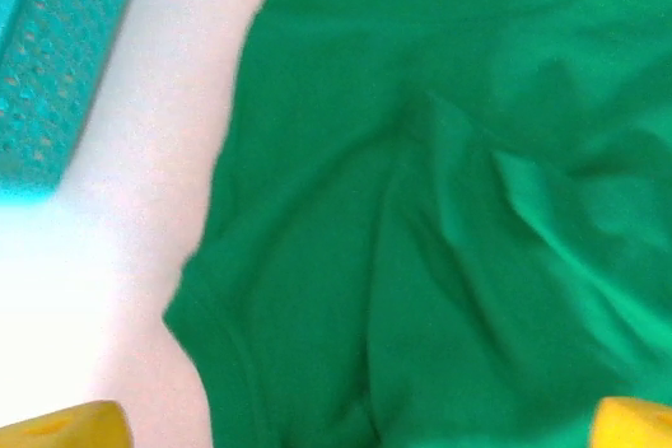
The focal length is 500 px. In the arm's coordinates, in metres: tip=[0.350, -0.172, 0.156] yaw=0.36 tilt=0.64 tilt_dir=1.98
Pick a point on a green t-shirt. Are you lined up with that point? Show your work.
Green t-shirt: at (452, 253)
Where the gripper would land if lowered vertically: (370, 375)
Error right in the picture ≈ 0.038 m
Error up in the picture ≈ 0.053 m
Picture right, in the arm's axes = (cos(yaw), sin(yaw)) = (cos(0.36), sin(0.36)) = (0.936, 0.352)
Picture up, in the arm's axes = (-sin(yaw), cos(yaw)) = (-0.352, 0.936)
Move = error right × picture right + error up × picture up = 0.038 × (0.936, 0.352) + 0.053 × (-0.352, 0.936) = (0.017, 0.063) m
Goal = tip + move = (0.350, -0.172) + (0.017, 0.063) = (0.367, -0.109) m
Distance to move = √(0.017² + 0.063²) = 0.065 m
Lined up (within 0.02 m)? 0.065 ≥ 0.02, so no
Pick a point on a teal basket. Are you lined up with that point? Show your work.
Teal basket: at (21, 50)
Where the gripper would land if lowered vertically: (370, 375)
Error right in the picture ≈ -0.128 m
Error up in the picture ≈ 0.124 m
Picture right, in the arm's axes = (cos(yaw), sin(yaw)) = (cos(0.36), sin(0.36)) = (0.936, 0.352)
Picture up, in the arm's axes = (-sin(yaw), cos(yaw)) = (-0.352, 0.936)
Move = error right × picture right + error up × picture up = -0.128 × (0.936, 0.352) + 0.124 × (-0.352, 0.936) = (-0.163, 0.071) m
Goal = tip + move = (0.350, -0.172) + (-0.163, 0.071) = (0.187, -0.101) m
Distance to move = √((-0.163)² + 0.071²) = 0.178 m
Lined up (within 0.02 m)? 0.178 ≥ 0.02, so no
